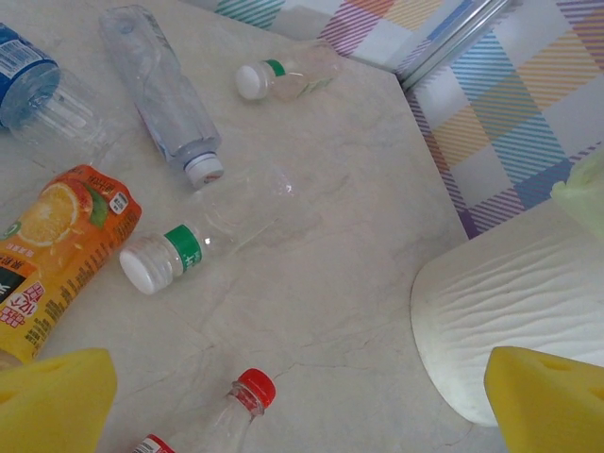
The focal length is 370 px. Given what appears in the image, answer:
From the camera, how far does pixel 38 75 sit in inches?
10.20

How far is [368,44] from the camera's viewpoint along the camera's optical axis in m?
0.65

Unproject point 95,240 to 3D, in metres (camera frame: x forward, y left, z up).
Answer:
(0.238, 0.130, -0.008)

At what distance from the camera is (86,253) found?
0.763 feet

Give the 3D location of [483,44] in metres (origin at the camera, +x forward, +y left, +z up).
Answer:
(0.657, -0.335, 0.328)

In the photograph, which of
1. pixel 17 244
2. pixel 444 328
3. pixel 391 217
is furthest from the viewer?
pixel 391 217

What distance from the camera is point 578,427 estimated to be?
0.06 m

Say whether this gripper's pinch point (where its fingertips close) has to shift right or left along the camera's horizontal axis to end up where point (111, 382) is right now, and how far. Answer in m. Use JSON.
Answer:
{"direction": "left", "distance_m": 0.048}

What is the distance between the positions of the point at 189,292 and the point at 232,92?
0.26 meters

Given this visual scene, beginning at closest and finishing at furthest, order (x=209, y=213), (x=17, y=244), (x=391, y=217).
(x=17, y=244)
(x=209, y=213)
(x=391, y=217)

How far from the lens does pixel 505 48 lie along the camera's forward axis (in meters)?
0.63

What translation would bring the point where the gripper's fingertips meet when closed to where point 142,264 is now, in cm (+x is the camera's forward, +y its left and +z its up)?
(16.6, 10.8, 0.9)

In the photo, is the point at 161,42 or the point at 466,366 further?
the point at 466,366

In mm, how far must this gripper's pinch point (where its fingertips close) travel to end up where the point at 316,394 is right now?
276

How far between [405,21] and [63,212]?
62.1 centimetres

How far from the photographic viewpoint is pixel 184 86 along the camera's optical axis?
344mm

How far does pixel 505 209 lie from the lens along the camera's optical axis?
638 mm

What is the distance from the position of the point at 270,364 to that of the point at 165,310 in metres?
0.10

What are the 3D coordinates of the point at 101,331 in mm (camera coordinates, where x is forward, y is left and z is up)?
(266, 141, -75)

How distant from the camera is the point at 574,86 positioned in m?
0.56

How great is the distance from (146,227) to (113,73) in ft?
0.55

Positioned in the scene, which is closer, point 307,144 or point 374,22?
point 307,144

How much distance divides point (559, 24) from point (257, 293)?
621mm

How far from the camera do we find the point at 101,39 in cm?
37.2

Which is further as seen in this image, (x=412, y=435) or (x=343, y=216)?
(x=343, y=216)

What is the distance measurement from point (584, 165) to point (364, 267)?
239 millimetres

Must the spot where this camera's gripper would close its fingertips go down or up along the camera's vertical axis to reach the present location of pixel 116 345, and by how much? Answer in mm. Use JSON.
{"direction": "down", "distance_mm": 51}
